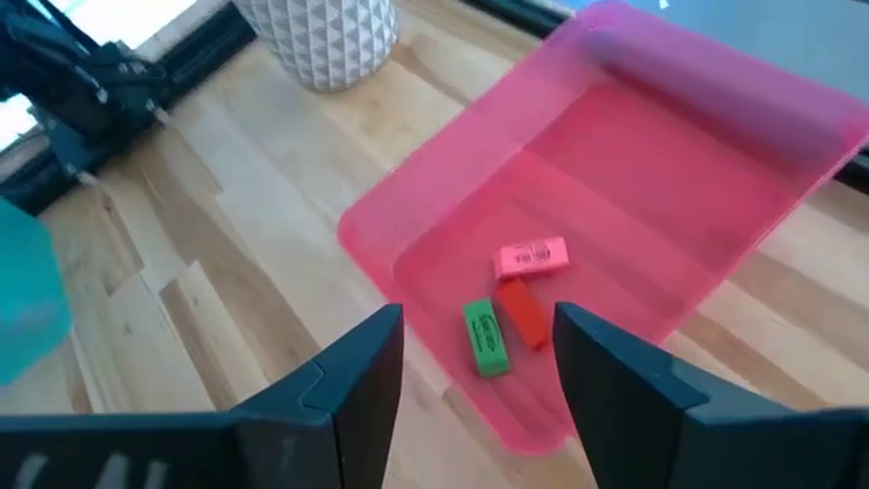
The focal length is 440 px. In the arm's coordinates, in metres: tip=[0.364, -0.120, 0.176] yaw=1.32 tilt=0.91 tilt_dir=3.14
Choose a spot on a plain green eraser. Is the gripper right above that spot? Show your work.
Plain green eraser: pixel (484, 332)
Where the gripper would land: (553, 423)
Error right in the image ≈ -0.037 m
Error up in the image ≈ 0.057 m
Image right, in the arm's axes = (cos(yaw), sin(yaw)) = (cos(1.32), sin(1.32)) = (0.248, 0.969)
Image up, in the arm's axes = (-sin(yaw), cos(yaw)) = (-0.969, 0.248)
Move = error right · image right + error up · image up = -0.037 · (0.248, 0.969) + 0.057 · (-0.969, 0.248) = (-0.064, -0.022) m
New position = tip + move = (0.364, -0.120) + (-0.064, -0.022) = (0.300, -0.142) m
Distance to move = √((-0.064)² + (-0.022)²) = 0.068 m
Lined up (within 0.02 m)? 0.068 ≥ 0.02, so no
